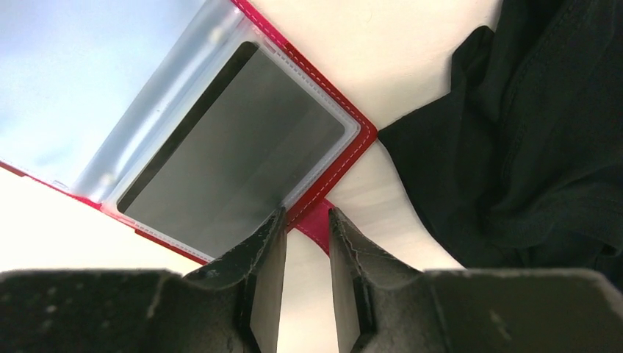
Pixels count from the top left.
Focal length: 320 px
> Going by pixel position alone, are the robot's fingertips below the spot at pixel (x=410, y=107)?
Yes
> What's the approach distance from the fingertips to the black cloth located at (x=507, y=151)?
About 0.8 inches
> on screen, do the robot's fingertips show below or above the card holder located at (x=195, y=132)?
Below
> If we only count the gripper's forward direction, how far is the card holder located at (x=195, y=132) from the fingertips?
About 0.5 inches
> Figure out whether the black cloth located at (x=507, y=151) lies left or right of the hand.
Right
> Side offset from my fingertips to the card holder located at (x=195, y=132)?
Left 1.7 inches
